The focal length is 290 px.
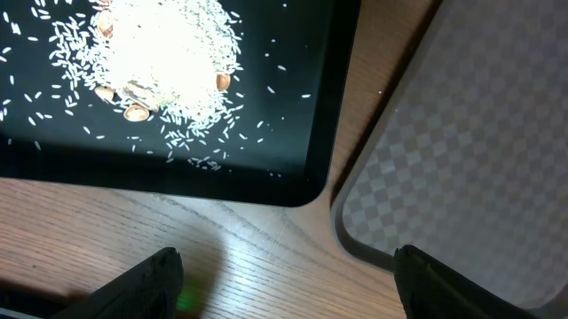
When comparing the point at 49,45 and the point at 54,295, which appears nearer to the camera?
the point at 49,45

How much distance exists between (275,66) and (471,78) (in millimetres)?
169

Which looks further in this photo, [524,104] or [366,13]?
[524,104]

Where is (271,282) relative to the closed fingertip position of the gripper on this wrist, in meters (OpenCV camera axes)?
(-0.014, 0.085, 0.184)

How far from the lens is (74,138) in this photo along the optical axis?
22.6 cm

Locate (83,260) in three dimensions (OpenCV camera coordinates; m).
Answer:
(-0.182, 0.091, 0.256)

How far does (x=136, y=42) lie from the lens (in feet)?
0.696

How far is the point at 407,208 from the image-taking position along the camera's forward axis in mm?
270

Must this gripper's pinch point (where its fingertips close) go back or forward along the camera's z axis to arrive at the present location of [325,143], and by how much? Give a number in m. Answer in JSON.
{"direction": "forward", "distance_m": 0.127}

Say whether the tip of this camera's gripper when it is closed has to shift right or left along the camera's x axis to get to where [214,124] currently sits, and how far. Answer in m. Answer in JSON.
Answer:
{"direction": "left", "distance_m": 0.057}

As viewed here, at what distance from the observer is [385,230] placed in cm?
27.3

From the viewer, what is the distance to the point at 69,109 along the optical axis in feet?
0.723

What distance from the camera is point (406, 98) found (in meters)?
0.244

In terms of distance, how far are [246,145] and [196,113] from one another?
0.154 ft

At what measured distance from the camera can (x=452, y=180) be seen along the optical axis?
0.267 m

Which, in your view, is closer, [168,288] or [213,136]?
[168,288]

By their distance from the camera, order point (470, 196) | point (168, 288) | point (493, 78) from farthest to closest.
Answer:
point (470, 196) > point (493, 78) > point (168, 288)

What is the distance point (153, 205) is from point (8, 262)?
13.8 cm

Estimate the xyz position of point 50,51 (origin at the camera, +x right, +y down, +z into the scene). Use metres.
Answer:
(-0.174, -0.080, 0.210)

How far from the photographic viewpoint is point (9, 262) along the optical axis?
0.820ft

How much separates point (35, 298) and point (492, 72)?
1.492 feet

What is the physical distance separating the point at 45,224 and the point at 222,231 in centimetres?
15.0

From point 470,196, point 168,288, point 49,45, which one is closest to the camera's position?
point 168,288

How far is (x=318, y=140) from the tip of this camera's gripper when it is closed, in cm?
14.8

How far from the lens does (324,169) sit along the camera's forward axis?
217 millimetres

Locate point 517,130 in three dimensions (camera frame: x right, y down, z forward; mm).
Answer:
(212, -27, 261)
